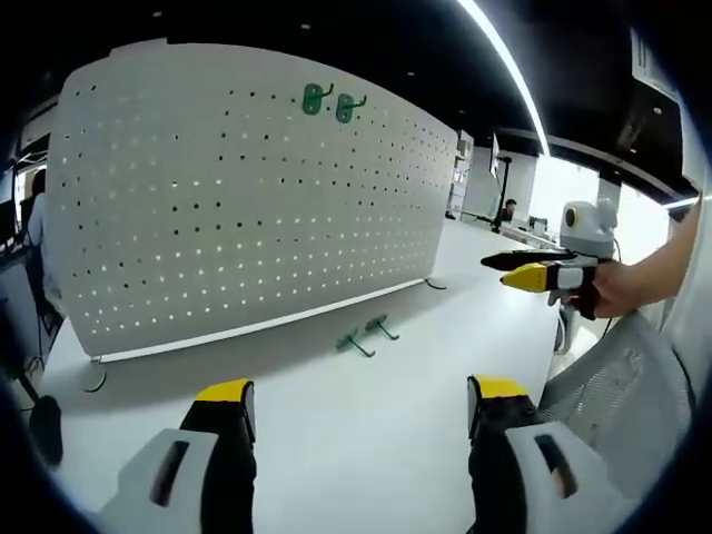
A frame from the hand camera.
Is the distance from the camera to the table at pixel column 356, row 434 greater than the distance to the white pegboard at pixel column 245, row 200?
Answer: no
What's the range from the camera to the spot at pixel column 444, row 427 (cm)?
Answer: approximately 20.1cm
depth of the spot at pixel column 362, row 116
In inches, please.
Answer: approximately 11.3in
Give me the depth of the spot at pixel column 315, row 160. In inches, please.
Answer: approximately 10.9in
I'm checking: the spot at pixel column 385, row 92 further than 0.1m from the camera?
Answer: yes
